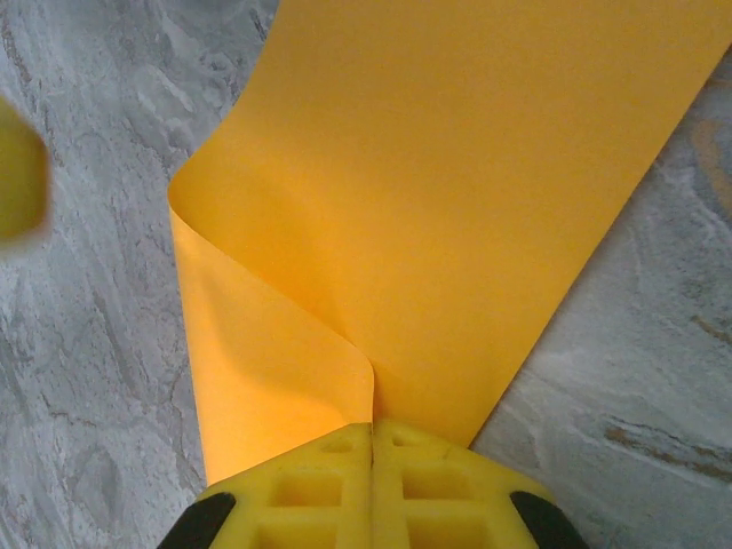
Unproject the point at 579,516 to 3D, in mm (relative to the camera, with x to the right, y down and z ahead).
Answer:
(36, 41, 75)

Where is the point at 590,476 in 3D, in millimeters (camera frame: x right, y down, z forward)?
(38, 34, 74)

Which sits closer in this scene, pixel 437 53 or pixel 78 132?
pixel 437 53

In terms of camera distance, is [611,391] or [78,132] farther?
[78,132]

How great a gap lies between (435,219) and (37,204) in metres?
0.06

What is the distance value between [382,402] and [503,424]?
0.081 feet

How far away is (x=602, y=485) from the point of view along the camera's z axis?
0.241 ft

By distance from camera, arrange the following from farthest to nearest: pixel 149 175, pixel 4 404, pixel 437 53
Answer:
pixel 4 404 > pixel 149 175 > pixel 437 53

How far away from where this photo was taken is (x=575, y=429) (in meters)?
0.08

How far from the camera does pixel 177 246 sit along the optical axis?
5.13 inches

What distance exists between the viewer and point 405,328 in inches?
3.59

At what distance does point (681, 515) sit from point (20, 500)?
250mm

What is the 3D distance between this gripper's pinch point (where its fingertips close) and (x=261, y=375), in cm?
3.5

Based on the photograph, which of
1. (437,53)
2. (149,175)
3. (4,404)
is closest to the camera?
(437,53)

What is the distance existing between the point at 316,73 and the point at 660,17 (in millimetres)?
68

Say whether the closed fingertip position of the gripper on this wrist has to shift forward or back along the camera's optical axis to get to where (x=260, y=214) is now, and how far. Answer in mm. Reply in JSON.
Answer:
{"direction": "forward", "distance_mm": 20}

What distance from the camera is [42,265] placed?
7.49 inches

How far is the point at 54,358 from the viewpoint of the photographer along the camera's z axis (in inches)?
7.19

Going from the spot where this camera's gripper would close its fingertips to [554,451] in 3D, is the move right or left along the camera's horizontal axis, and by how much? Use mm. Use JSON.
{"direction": "right", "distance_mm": 32}

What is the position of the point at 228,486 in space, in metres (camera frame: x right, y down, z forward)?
(-0.021, 0.032, 0.067)

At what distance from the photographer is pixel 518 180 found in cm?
7.9

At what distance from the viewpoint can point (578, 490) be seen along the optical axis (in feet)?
0.25

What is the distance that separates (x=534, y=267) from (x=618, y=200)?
17 mm

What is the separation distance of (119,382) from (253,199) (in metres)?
0.09

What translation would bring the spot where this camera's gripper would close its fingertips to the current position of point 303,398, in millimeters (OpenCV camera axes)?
(-16, -6, 12)

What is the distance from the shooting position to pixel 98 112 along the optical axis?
0.17 metres

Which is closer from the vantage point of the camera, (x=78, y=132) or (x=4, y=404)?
(x=78, y=132)
